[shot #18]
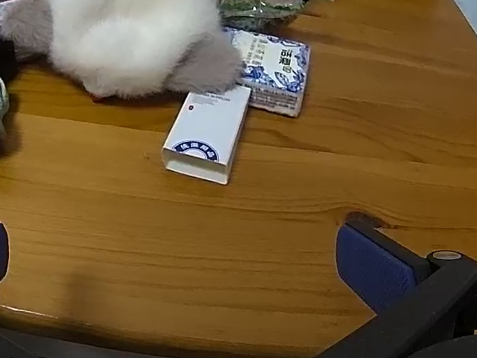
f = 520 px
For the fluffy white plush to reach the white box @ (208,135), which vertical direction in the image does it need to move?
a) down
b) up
a
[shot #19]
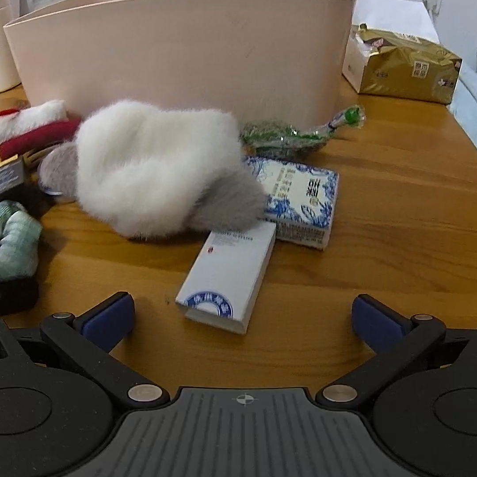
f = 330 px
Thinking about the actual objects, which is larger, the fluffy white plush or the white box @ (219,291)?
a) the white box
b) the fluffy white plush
b
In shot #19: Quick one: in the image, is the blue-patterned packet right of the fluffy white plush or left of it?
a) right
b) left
a
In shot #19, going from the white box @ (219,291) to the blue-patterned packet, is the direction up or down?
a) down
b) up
b
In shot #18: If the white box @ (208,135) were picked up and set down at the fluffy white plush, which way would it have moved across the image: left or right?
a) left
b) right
a
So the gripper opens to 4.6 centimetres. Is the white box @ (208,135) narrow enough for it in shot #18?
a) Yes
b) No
a
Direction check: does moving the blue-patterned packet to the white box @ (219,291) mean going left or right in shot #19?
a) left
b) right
a
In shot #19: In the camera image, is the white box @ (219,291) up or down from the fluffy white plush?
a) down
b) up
a
